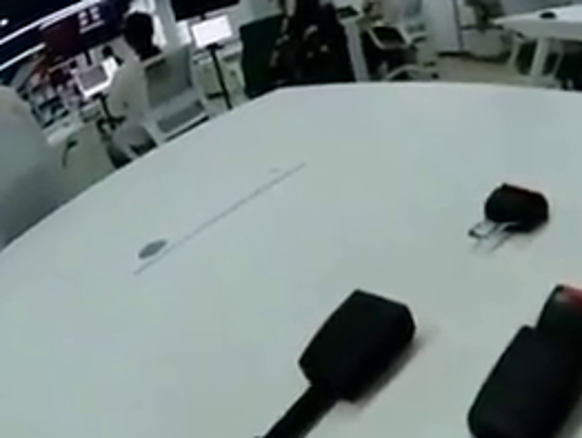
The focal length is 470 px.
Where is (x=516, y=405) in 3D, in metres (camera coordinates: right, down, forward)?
(0.117, 0.096, 0.212)

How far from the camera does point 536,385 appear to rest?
21.6 centimetres

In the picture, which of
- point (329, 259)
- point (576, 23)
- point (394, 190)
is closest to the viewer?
point (329, 259)

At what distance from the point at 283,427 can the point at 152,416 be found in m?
0.12

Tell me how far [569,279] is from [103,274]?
0.54 m

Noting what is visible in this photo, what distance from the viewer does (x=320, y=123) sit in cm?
86.8

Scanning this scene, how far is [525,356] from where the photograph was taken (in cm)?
23.3

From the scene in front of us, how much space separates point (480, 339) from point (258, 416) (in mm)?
162

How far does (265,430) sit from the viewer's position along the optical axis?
286mm

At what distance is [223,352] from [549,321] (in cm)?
25.2

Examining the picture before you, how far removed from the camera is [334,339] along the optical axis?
0.996ft

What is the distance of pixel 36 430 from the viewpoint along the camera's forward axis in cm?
36.1

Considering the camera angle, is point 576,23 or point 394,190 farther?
point 576,23

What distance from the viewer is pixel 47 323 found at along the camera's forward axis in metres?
0.54

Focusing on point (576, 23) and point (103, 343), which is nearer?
point (103, 343)

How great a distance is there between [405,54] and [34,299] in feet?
11.86

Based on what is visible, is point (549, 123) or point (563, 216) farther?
point (549, 123)

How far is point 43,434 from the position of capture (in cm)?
35.3

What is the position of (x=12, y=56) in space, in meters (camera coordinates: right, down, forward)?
(-3.738, -2.301, 5.231)

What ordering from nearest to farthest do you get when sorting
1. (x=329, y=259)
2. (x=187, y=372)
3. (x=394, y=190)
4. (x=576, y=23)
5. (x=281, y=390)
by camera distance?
(x=281, y=390), (x=187, y=372), (x=329, y=259), (x=394, y=190), (x=576, y=23)

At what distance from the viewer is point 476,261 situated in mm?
370

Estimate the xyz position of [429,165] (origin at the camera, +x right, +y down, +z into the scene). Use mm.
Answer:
(169, -69, 565)

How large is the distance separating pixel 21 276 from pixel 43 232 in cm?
20.3
